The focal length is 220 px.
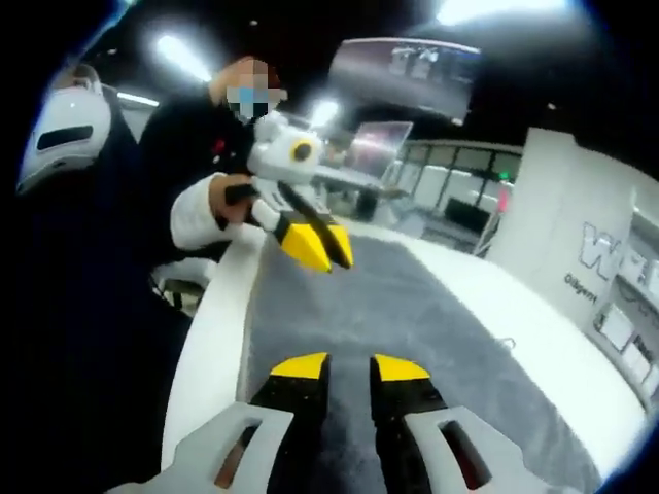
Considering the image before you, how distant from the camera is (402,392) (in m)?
0.074

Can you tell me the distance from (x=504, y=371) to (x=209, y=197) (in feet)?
1.451

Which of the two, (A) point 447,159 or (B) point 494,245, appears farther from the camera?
(A) point 447,159

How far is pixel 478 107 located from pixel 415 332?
3.881 metres

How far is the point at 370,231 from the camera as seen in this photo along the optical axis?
62.9cm

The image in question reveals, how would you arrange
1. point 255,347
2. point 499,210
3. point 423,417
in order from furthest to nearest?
point 499,210 > point 255,347 > point 423,417

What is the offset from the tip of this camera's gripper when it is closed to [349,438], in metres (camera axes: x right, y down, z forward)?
(-0.008, 0.058, -0.028)

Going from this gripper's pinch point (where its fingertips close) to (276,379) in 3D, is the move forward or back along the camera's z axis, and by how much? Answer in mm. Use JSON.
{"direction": "back", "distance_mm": 49}

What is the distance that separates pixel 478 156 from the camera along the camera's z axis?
3399 mm

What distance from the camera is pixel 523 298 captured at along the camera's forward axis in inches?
21.66

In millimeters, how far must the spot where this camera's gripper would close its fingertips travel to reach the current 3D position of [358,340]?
70

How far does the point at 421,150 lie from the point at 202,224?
597.8 centimetres

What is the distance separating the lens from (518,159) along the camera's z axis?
2.530 metres

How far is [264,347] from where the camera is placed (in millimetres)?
152

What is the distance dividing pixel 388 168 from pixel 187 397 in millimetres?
699

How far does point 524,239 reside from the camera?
1928 millimetres

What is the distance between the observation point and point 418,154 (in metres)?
5.154

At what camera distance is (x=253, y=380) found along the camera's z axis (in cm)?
12.2

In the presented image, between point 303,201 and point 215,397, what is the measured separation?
0.667 feet

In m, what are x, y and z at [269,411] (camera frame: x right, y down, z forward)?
(-0.026, 0.052, 0.057)

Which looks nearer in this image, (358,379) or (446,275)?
(358,379)

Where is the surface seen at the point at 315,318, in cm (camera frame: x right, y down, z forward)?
(-2.8, 6.0, 20.4)

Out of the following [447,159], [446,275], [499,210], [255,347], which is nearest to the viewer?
[255,347]

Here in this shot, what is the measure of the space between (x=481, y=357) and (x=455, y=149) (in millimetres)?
5072

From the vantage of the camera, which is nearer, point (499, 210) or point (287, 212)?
point (287, 212)

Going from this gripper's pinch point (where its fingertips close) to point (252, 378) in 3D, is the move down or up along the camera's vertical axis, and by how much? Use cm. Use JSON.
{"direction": "down", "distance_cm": 2.8}

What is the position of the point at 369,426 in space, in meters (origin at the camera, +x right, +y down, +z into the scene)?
(0.016, 0.113, 0.112)
